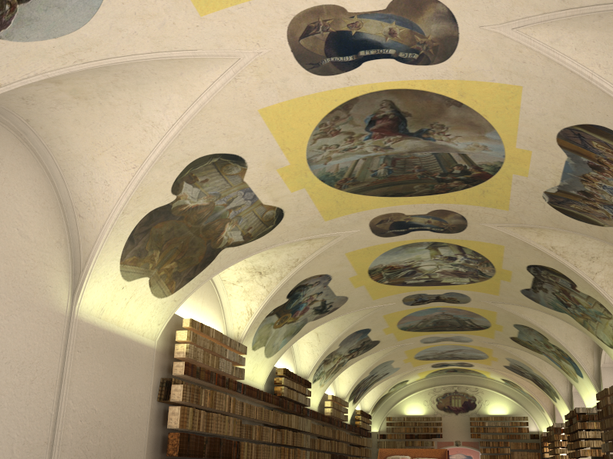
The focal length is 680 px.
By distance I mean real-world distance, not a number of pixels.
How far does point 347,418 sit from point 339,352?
6833 millimetres

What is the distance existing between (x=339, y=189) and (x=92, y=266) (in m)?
5.40

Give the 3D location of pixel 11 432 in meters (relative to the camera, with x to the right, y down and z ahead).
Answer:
(-4.36, 3.02, 10.29)

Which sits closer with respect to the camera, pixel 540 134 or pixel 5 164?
pixel 5 164

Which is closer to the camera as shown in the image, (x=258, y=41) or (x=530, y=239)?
(x=258, y=41)

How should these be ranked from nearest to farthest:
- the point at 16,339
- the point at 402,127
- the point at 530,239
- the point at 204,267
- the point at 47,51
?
the point at 47,51 → the point at 16,339 → the point at 402,127 → the point at 204,267 → the point at 530,239

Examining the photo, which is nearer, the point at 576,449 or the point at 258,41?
the point at 258,41

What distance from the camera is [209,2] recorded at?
889 centimetres

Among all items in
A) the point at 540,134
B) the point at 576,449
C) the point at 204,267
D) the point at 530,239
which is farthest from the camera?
the point at 576,449

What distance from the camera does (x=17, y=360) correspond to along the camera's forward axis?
1052cm

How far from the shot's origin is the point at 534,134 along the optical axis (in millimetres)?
11605

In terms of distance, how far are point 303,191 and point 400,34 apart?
208 inches

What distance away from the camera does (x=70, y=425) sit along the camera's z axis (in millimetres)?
11581

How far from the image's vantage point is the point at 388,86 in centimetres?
1106

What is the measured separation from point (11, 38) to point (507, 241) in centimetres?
1256

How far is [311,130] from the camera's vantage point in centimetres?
1226

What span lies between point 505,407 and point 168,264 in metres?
32.2

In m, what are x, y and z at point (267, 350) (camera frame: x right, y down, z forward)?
(-1.20, 3.75, 21.18)

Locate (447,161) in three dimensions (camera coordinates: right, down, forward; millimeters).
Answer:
(2812, -1348, 13496)

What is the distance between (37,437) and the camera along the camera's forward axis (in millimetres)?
10860

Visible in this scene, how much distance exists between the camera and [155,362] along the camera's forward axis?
14726 mm

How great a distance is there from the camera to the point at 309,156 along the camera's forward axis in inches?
517

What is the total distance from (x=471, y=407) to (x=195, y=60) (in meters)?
36.0
